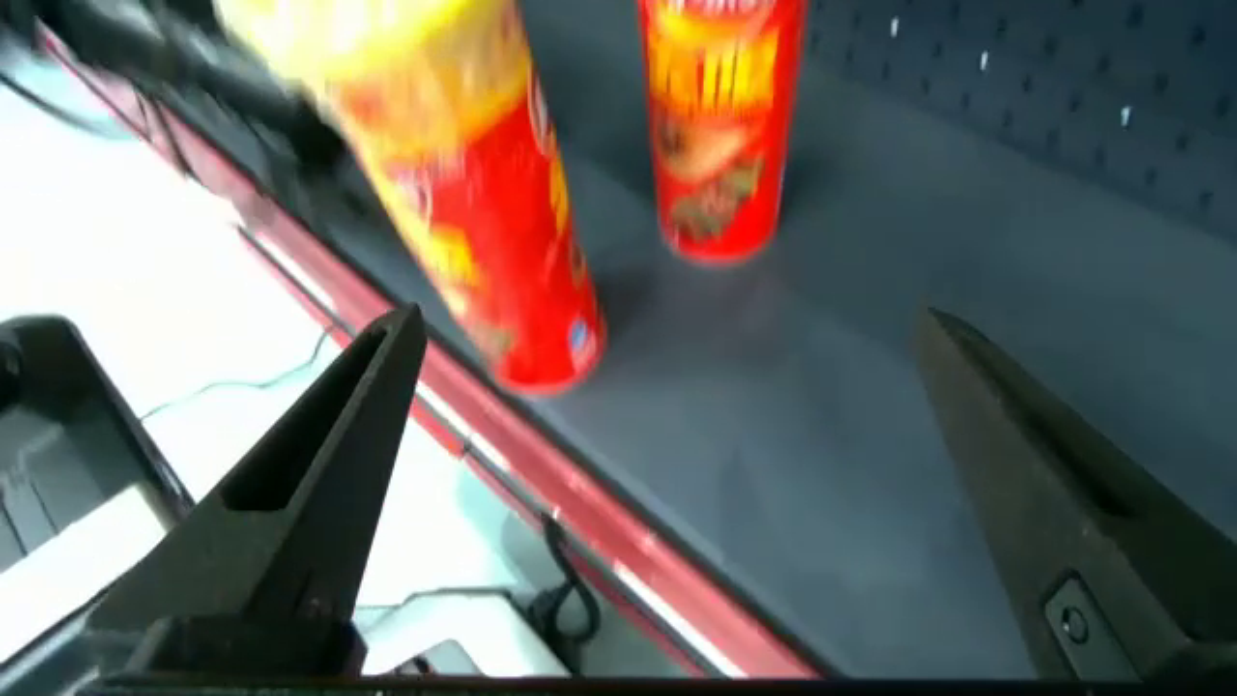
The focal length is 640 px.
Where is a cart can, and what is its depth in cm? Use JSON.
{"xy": [723, 45], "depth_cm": 22.1}
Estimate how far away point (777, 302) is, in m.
0.318
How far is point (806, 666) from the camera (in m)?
0.243
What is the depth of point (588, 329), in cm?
28.3
